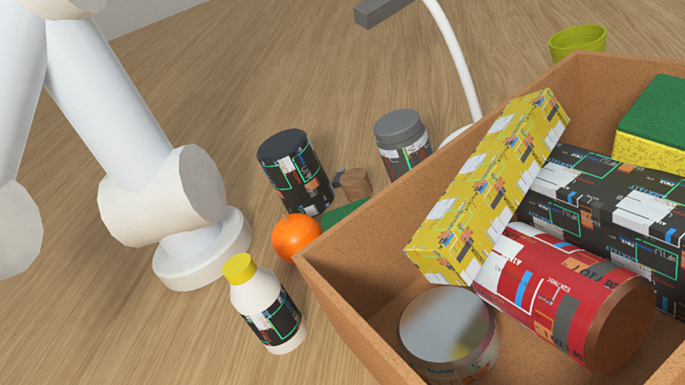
The depth of the can at <449, 336> is 15 inches.
The segment joining the spot at pixel <564, 243> and the can at <449, 336> has a length of 5 inches.
Taking the box at <488, 190> as the reference, the cylinder at <356, 184> is farther away by 10 inches.
